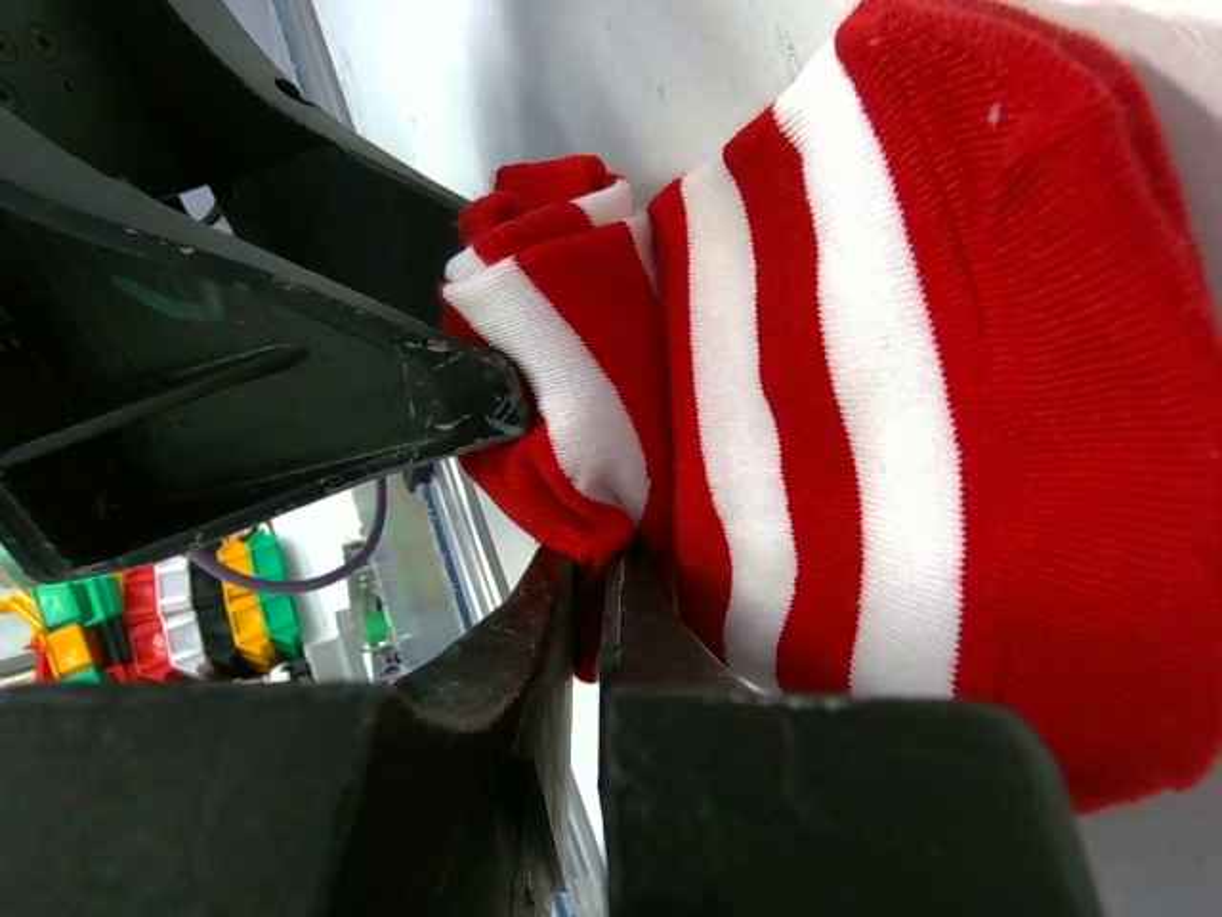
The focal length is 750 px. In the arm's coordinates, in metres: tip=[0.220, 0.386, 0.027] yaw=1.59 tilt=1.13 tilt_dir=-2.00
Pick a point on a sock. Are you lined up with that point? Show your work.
Sock: at (892, 396)
Going straight down, the gripper lands at: (630, 539)
Gap right in the picture ≈ 0.062 m
Gap up in the picture ≈ 0.054 m
Picture right, in the arm's axes = (cos(yaw), sin(yaw)) = (cos(1.59), sin(1.59)) = (-0.019, 1.000)
Picture up, in the arm's axes = (-sin(yaw), cos(yaw)) = (-1.000, -0.019)
Move = gap right × picture right + gap up × picture up = 0.062 × (-0.019, 1.000) + 0.054 × (-1.000, -0.019) = (-0.055, 0.061) m
Goal = tip + move = (0.220, 0.386) + (-0.055, 0.061) = (0.165, 0.447) m
Distance to move = √((-0.055)² + 0.061²) = 0.082 m
Lined up (within 0.02 m)? 0.082 ≥ 0.02, so no
